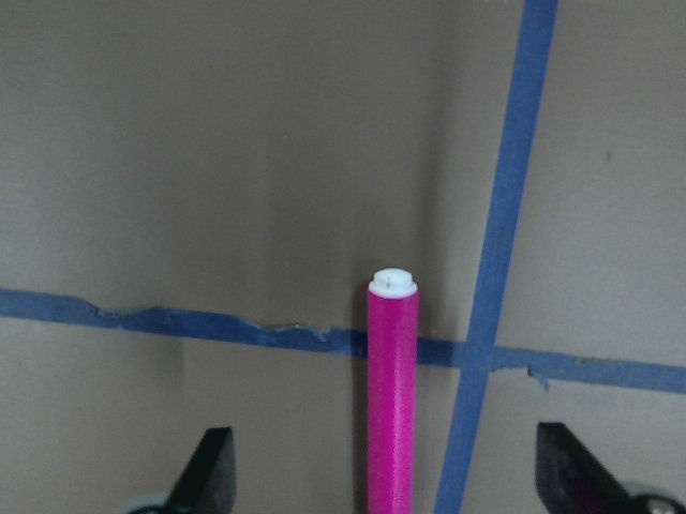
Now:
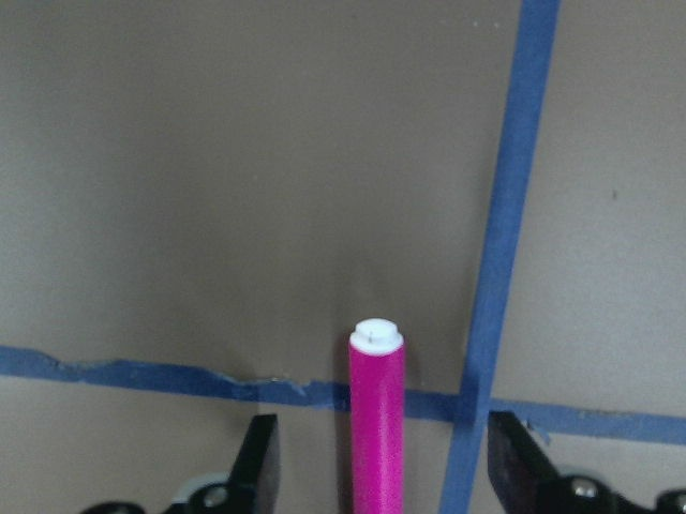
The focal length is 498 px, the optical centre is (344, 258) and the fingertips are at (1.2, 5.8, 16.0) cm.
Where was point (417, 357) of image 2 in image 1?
[428, 305]
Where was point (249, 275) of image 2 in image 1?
[276, 228]
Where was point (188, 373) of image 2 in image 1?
[218, 320]
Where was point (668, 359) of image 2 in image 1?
[657, 310]
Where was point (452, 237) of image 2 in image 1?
[462, 192]
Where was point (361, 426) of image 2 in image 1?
[377, 367]
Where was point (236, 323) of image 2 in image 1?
[263, 273]
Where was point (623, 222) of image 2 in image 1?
[616, 181]
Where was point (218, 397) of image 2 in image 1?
[245, 344]
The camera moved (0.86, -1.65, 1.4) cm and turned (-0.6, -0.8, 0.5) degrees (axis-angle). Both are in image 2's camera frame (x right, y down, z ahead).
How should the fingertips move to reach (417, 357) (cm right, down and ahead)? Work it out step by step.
Match in image 1: (428, 305)
Lens distortion: small
Corrected for the turn = (428, 305) rotated by (0.6, 0.8, -0.5) degrees = (435, 299)
Shift in y = 299 − 357 = -58 px
Pixels from centre = 299 − 258 = 41 px
Depth = (focal length × move down − pixels from centre × move ahead) ÷ shift = (498 × (-1.65) − 41 × 1.4) ÷ (-58) = (-821.7 − 57.4) ÷ (-58) = -879.1 ÷ (-58) = 15.2 cm
Right of the camera = (x − centre x) × depth ÷ focal length = (417 − 344) × 15.2 ÷ 498 = 2.2 cm
Down from the camera = (y − centre y) × depth ÷ focal length = (357 − 258) × 15.2 ÷ 498 = 3.0 cm
From the fingertips = (right, down, depth) − fingertips = (2.2, 3.0, 15.2) − (1.2, 5.8, 16.0) = (1.0, -2.8, -0.8) cm
Between the fingers? no
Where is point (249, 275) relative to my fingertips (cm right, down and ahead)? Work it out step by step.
Match in image 1: (276, 228)
Lens distortion: small
Corrected for the turn = (276, 228) rotated by (0.6, 0.8, -0.5) degrees = (283, 223)
Shift in y = 223 − 275 = -52 px
Pixels from centre = 223 − 258 = -35 px
Depth = (focal length × move down − pixels from centre × move ahead) ÷ shift = (498 × (-1.65) − (-35) × 1.4) ÷ (-52) = (-821.7 − (-49)) ÷ (-52) = -772.7 ÷ (-52) = 14.9 cm
Right of the camera = (x − centre x) × depth ÷ focal length = (249 − 344) × 14.9 ÷ 498 = -2.8 cm
Down from the camera = (y − centre y) × depth ÷ focal length = (275 − 258) × 14.9 ÷ 498 = 0.5 cm
From the fingertips = (right, down, depth) − fingertips = (-2.8, 0.5, 14.9) − (1.2, 5.8, 16.0) = (-4.0, -5.3, -1.1) cm
Between the fingers? no
